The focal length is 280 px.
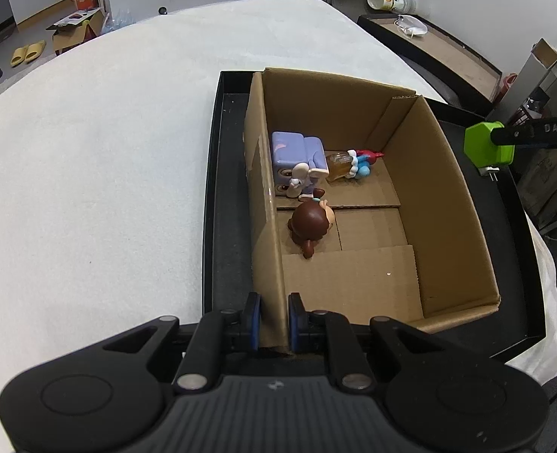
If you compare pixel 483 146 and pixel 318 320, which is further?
pixel 483 146

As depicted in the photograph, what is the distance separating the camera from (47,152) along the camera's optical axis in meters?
0.252

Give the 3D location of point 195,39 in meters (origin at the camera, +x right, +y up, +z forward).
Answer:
(-0.132, 0.304, 0.371)

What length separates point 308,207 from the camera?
8.64 inches

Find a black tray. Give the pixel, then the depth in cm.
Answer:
(223, 214), 24.8 cm

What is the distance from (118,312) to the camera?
0.199 m

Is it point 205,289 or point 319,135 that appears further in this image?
point 319,135

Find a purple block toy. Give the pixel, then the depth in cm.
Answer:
[297,157], 22.1 cm

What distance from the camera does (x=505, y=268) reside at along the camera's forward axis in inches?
11.25

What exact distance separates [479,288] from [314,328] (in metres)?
0.141

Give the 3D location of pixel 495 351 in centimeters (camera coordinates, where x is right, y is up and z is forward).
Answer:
(25.8, -14.5, 23.5)

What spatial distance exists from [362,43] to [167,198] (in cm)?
45.2

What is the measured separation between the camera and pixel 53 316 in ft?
0.605

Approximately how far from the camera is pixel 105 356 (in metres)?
0.060

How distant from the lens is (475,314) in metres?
0.142

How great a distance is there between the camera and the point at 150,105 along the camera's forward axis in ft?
0.980

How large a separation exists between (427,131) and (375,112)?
53mm

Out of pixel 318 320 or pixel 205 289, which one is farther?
pixel 205 289

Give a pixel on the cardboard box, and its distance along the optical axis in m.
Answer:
[444,191], 0.204 m

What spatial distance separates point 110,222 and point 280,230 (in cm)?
15.9
